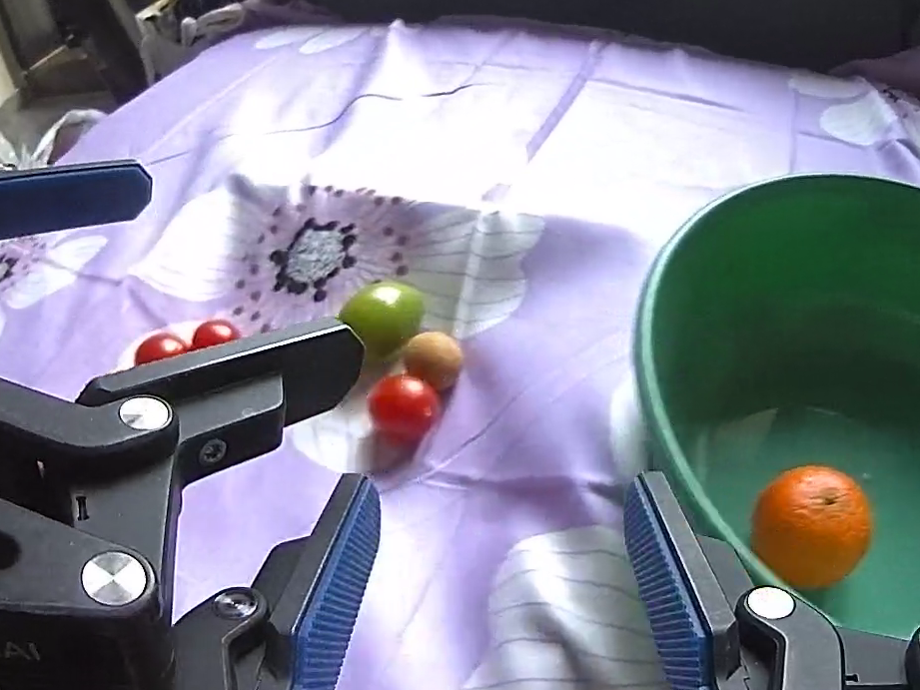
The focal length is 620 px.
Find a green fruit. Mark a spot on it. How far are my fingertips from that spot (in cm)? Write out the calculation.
Where the fingertips would meet: at (512, 499), depth: about 12.9 cm
Green fruit: at (386, 312), depth: about 26.4 cm
Forward = object depth - fingertip depth = 26.4 - 12.9 = 13.5 cm
Right of the fingertips: about -5.4 cm
Down from the fingertips: about -4.4 cm
Total distance = sqrt(forward^2 + right^2 + down^2) = sqrt(13.5^2 + (-5.4)^2 + (-4.4)^2) = 15.2 cm
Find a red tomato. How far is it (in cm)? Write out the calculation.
Pixel: (402, 406)
Edge pixels: (369, 397), (437, 419)
Span in the image = sqrt((437 - 369)^2 + (419 - 397)^2) = 71 px
Physical span: about 2.9 cm
Depth = focal length * physical span / span in the image = 620 * 2.9 / 71 = 25.3 cm
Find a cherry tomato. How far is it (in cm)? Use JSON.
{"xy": [158, 339], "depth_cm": 26.5}
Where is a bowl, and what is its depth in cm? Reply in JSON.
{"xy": [873, 330], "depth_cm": 24.3}
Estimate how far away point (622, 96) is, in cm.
42.9
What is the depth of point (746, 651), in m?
0.070
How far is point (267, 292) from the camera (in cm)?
30.7
